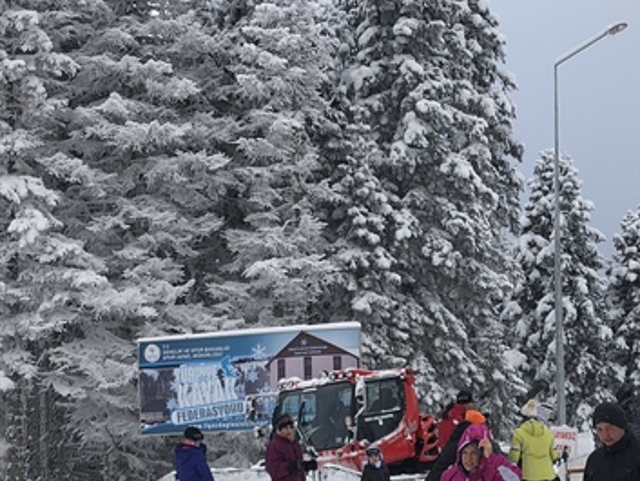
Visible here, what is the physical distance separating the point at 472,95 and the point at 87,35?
10830mm

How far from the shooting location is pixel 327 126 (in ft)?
102

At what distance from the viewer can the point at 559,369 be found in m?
23.2

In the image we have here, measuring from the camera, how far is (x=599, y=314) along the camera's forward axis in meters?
39.7

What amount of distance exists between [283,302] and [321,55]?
7.26 metres

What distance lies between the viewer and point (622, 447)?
6.81 m

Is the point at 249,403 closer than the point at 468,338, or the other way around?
the point at 249,403

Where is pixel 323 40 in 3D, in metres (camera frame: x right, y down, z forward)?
(0.13, -5.70, 31.41)

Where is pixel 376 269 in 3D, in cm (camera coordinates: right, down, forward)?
(155, 80, 2955)

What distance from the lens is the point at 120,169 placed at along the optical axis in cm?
3000

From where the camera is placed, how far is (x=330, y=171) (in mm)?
31285

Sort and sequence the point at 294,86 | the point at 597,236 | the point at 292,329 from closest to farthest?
the point at 292,329
the point at 294,86
the point at 597,236

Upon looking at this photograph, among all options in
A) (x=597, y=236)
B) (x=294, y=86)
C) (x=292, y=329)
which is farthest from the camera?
(x=597, y=236)

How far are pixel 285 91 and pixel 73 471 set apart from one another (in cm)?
1369

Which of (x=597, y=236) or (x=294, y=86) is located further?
(x=597, y=236)

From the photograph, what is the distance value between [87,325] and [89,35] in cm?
815

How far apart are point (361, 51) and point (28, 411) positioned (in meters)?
14.0

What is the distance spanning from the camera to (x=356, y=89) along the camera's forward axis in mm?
31999

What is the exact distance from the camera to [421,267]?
100 ft

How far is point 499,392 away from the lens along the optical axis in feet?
106

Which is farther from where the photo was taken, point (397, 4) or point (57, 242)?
point (397, 4)

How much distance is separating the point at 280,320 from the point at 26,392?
23.4 feet

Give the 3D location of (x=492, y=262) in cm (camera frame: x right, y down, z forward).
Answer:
(522, 65, 3232)
